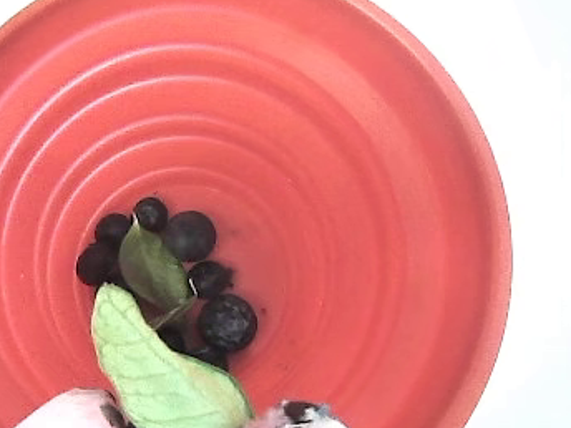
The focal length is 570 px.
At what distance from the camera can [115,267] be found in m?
0.184

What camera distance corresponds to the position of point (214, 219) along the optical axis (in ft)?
0.655

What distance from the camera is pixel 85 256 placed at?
183 millimetres

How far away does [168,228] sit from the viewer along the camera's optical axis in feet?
0.637

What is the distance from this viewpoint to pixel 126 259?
0.183 m

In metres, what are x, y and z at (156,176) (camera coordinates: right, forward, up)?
(-0.044, 0.197, 0.013)

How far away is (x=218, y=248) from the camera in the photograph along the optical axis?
0.651 feet

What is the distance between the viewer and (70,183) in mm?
186

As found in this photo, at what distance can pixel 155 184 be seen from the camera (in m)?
0.197
